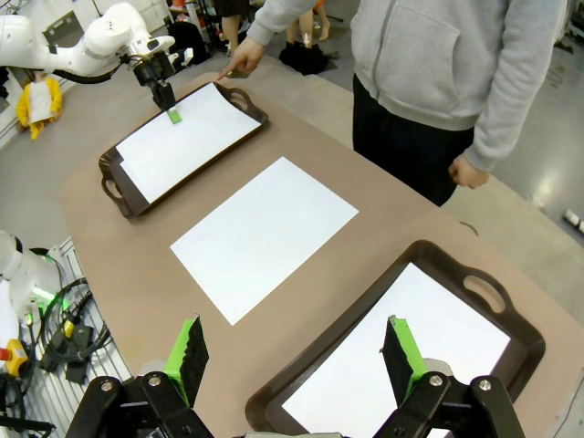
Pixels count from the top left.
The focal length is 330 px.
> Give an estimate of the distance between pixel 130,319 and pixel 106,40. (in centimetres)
Close to 58.9 cm.
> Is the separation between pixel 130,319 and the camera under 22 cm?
no
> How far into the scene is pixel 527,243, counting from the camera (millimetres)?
1369 mm or so.
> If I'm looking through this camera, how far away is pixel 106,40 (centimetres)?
Close to 55.1 cm.
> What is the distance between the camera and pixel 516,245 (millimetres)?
About 1374 mm.
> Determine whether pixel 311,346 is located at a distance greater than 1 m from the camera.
no
